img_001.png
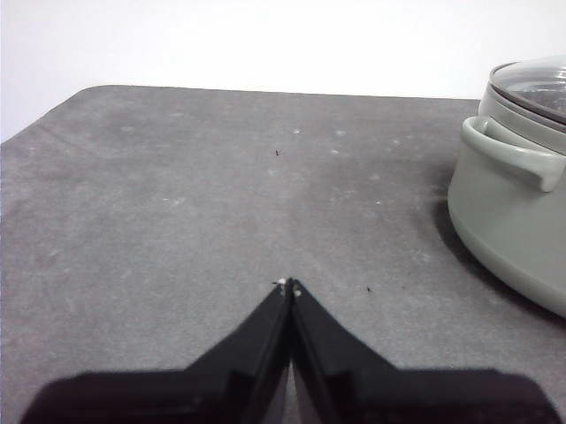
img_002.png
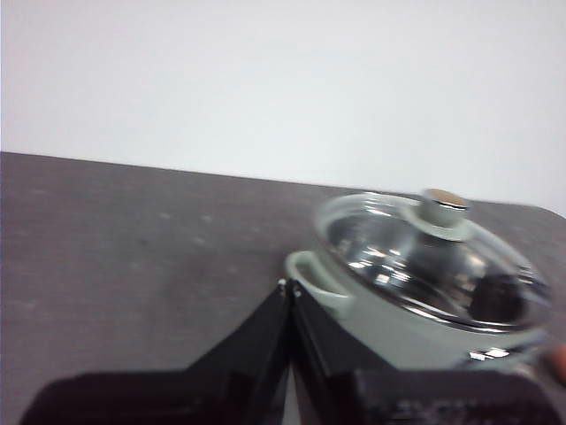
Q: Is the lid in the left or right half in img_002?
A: Right.
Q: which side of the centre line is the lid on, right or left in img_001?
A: Right.
